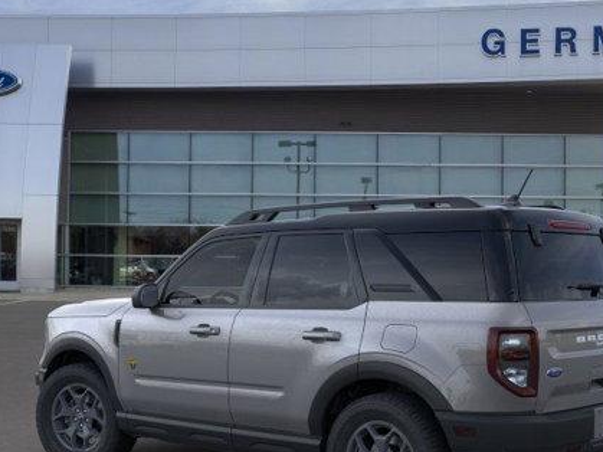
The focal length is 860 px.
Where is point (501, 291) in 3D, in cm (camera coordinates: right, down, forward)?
(101, 33, 431)

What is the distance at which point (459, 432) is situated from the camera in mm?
4256

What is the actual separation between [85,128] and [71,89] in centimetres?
154

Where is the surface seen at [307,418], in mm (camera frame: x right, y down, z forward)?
(32, 1089, 4858)

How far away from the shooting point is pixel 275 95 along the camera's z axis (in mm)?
31742

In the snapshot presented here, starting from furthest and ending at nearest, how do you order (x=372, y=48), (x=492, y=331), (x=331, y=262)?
1. (x=372, y=48)
2. (x=331, y=262)
3. (x=492, y=331)

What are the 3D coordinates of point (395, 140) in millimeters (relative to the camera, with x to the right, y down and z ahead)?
(3380, -3087, 31218)

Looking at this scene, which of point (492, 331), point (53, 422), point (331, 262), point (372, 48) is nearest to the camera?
point (492, 331)

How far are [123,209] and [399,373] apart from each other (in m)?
28.7

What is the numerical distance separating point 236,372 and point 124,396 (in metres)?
1.06

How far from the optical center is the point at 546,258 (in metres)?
4.57

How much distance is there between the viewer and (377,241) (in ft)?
16.1

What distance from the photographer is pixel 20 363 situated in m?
12.1

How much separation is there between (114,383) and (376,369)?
220 centimetres

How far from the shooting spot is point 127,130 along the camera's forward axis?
107 ft

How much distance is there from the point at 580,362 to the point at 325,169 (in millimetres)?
27271

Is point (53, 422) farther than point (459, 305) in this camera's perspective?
Yes

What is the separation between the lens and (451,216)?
4.65m

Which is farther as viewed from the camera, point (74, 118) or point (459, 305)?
point (74, 118)

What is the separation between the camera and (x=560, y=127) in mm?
30656

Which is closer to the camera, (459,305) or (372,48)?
(459,305)

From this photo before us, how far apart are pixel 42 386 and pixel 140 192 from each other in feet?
85.9

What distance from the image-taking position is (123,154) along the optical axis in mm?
32461
